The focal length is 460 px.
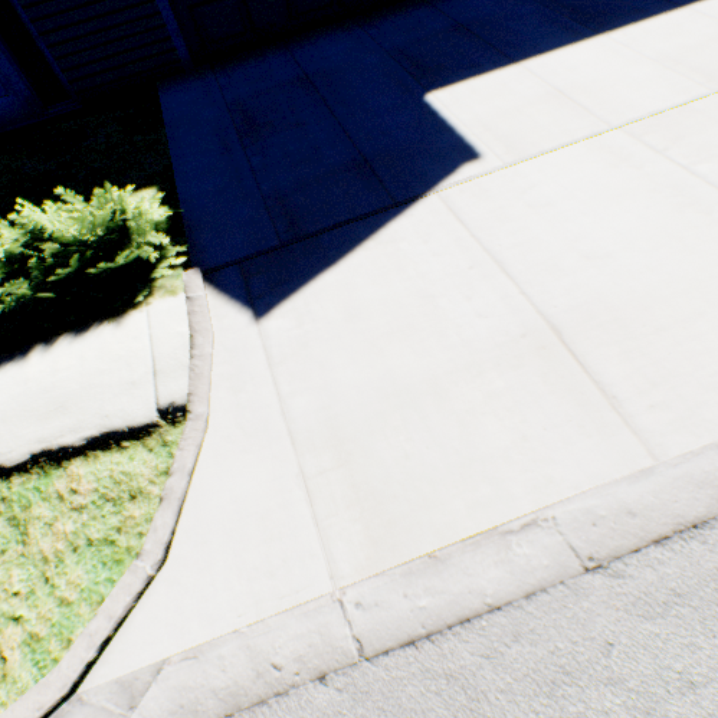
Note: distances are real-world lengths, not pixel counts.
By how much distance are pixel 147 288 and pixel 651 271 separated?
14.4 feet

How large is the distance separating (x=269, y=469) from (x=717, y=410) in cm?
299

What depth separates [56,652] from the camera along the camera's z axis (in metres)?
2.72

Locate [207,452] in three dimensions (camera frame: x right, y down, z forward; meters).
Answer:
(-1.11, 0.68, 3.37)

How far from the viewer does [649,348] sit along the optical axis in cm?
334

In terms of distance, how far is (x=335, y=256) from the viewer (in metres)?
4.38

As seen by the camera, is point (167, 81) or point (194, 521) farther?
point (167, 81)

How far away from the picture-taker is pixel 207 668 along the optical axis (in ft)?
8.69

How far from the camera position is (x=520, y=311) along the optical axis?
3.66 meters

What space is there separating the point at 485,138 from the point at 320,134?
6.63 feet

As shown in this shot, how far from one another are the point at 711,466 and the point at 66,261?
5198 millimetres

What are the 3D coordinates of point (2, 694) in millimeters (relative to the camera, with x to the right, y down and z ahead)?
(-2027, 1897, 2641)

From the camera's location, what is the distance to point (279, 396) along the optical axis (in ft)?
11.6

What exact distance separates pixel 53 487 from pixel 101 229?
2297 millimetres

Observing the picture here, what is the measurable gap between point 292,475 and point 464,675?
1.50 meters

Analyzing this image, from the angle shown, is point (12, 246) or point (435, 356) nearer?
point (435, 356)

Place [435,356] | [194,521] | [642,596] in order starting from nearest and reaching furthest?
[642,596] < [194,521] < [435,356]

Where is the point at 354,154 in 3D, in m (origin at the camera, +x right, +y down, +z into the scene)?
(-0.06, -2.41, 5.32)

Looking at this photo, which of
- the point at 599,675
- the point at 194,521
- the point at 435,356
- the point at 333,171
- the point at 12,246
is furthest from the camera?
the point at 333,171

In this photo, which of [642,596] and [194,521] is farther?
[194,521]

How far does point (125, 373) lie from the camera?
151 inches

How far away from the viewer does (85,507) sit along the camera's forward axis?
10.5 ft

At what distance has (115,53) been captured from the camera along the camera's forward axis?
6.83m
